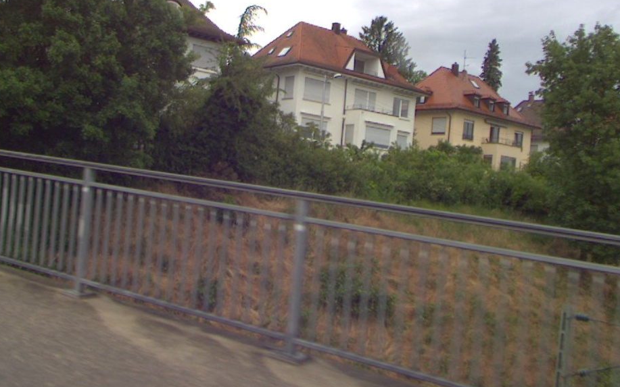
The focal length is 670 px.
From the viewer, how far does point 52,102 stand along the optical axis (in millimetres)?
18326

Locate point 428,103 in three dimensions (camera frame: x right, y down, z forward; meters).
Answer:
(12.62, -9.31, 72.59)

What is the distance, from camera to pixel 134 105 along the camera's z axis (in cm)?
1723

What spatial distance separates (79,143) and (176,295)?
5.56m

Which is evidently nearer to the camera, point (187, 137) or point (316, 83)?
point (187, 137)

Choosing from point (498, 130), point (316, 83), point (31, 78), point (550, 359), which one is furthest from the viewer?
point (498, 130)

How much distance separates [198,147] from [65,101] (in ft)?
26.0

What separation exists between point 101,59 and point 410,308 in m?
14.5

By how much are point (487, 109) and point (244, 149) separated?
54.3m

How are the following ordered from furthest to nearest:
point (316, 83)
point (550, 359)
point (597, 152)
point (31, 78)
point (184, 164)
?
point (316, 83) > point (597, 152) > point (550, 359) > point (184, 164) > point (31, 78)

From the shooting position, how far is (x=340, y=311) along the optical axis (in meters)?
22.6

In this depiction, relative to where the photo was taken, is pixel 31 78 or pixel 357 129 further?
pixel 357 129

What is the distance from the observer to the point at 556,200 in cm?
3550

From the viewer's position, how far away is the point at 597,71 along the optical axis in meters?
32.9

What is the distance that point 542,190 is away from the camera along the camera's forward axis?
3764 cm

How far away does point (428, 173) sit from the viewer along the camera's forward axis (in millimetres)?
34878

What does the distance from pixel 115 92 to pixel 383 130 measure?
4318 cm

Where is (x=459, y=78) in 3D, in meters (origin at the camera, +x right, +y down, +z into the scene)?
(16.75, -12.60, 76.86)

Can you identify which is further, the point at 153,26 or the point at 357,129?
the point at 357,129

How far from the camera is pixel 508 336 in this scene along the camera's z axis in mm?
27233

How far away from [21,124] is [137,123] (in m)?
3.04

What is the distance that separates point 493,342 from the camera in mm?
26146

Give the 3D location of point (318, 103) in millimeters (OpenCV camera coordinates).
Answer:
(646, -7352, 56514)
